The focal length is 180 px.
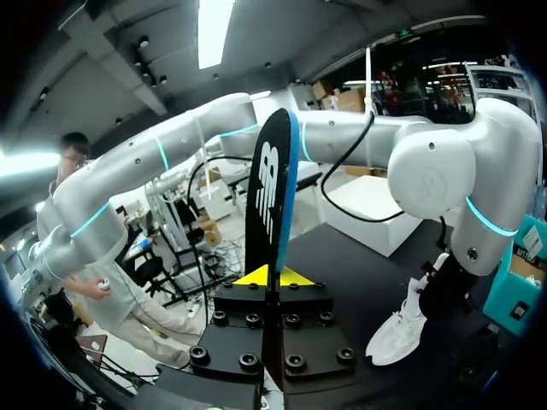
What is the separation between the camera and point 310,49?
322.5cm

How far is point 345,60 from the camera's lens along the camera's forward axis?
2.99 m

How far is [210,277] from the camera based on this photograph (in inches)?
68.21

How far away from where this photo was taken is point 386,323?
279 millimetres

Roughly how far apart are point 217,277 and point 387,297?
179.3 centimetres

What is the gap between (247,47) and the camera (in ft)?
9.19

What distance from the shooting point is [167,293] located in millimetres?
1849

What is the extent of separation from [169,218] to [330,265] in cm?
185.5

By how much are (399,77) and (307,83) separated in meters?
2.77

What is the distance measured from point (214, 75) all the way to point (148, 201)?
3.85 m

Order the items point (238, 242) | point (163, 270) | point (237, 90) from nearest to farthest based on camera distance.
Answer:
point (163, 270)
point (238, 242)
point (237, 90)

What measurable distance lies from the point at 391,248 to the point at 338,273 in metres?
0.20

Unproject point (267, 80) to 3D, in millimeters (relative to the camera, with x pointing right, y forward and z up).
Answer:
(-226, 4351, 3460)

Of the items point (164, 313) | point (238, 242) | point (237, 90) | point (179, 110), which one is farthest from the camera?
point (237, 90)

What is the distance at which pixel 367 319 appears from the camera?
344 millimetres

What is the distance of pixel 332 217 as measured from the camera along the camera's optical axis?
2.500ft

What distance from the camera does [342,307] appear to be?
41.0 centimetres

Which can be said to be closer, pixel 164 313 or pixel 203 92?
pixel 164 313

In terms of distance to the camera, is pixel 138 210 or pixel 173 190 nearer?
pixel 173 190

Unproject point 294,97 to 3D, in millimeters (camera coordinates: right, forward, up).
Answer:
(567, 4660, 3037)

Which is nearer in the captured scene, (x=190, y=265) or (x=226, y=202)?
(x=190, y=265)

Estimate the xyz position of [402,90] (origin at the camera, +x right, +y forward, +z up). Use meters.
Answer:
(3.145, 2.973, 2.743)

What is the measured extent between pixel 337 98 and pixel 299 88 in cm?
186.3
